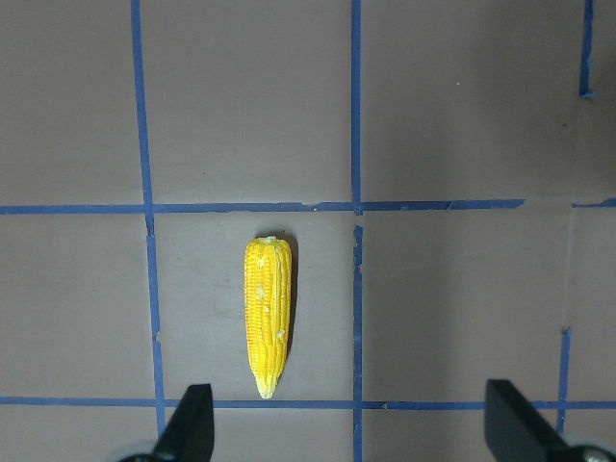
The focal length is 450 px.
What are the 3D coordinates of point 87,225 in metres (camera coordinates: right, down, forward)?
(-0.263, -0.005, 0.518)

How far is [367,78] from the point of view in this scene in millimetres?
479

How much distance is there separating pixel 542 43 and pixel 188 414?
1.642 ft

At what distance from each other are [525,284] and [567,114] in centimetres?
19.0

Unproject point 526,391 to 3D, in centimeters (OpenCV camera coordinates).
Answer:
(24.7, 18.9, 52.7)

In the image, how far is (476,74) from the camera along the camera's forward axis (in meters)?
0.475

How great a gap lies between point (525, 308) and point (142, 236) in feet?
1.460

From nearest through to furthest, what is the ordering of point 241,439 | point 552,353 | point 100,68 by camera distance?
point 100,68 < point 552,353 < point 241,439

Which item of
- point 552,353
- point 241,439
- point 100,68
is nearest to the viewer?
point 100,68

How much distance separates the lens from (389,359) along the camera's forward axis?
1.738 ft

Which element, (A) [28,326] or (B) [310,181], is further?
(A) [28,326]

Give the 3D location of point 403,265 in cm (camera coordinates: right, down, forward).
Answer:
(10.0, 4.0, 51.2)

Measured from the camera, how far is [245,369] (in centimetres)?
53.9

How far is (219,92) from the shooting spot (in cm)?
48.7

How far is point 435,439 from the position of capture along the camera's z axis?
0.543m

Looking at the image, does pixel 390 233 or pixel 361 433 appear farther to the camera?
pixel 361 433

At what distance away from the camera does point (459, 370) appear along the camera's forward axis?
528mm

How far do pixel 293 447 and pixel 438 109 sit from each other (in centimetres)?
43.3

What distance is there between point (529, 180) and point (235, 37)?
1.156 feet

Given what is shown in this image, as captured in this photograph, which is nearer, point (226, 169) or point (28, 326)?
point (226, 169)

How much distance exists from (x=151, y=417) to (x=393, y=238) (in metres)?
0.367

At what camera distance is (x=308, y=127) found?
0.491 meters

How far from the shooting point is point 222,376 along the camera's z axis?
542mm
